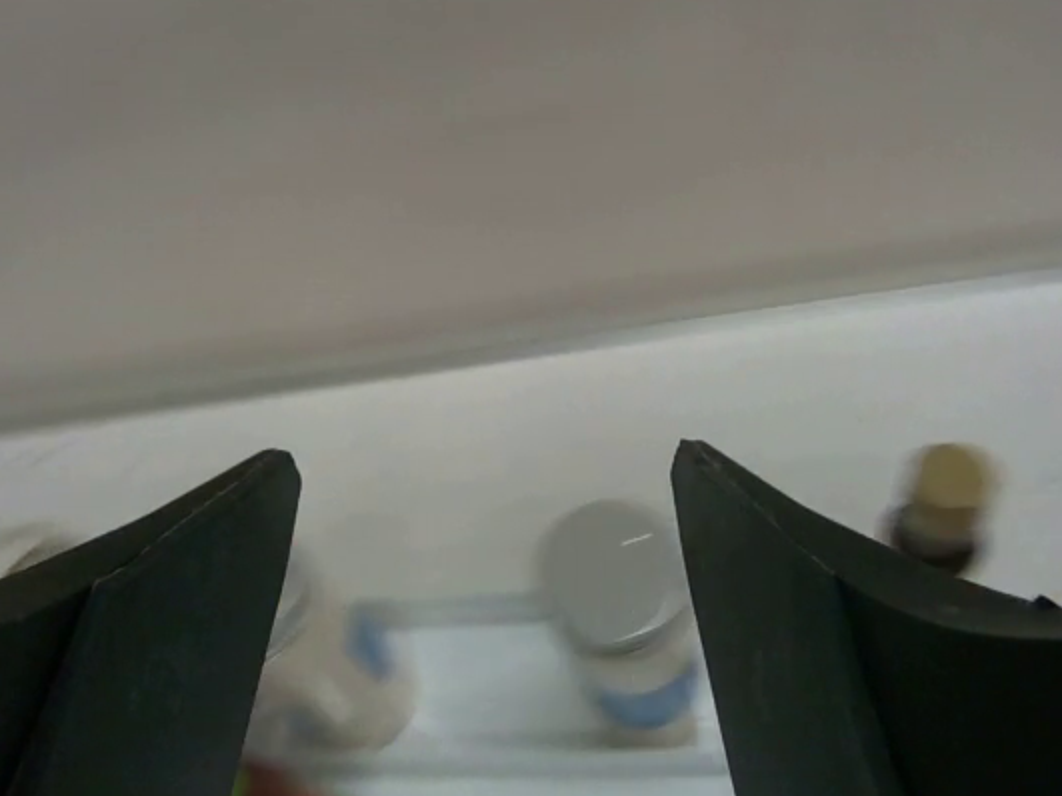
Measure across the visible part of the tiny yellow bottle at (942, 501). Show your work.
True size ≈ 2.9 cm
Endpoints: (904, 487), (980, 516)
Size in the image = sqrt((980 - 904)^2 + (516 - 487)^2) = 81 px
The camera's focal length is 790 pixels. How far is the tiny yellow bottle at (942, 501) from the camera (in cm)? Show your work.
Distance from the camera = focal length * true size / size in the image = 790 * 2.9 / 81 = 28.3 cm
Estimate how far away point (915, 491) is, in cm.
30.1
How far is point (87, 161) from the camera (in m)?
0.500
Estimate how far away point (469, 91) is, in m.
0.448
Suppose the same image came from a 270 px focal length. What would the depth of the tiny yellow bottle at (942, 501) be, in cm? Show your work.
Distance from the camera = focal length * true size / size in the image = 270 * 2.9 / 81 = 9.7 cm
